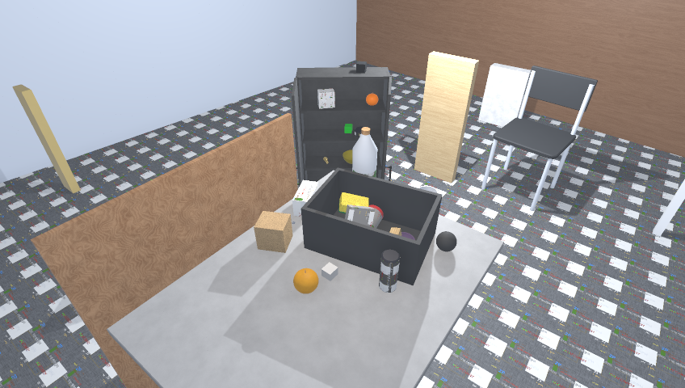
Point (630, 270) and the can at (388, 271) sit about 6.7 ft from each other.
The camera is separated from the box at (360, 214) by 4.1 ft.
From the viewpoint of this photo, the block at (329, 272) is 3.9 ft away.
The estimated distance from the box at (360, 214) to the block at (329, 272) is 0.7 ft.
The camera depth at the can at (388, 271) is 3.6 ft.
Point (428, 318) is at a depth of 3.6 ft.
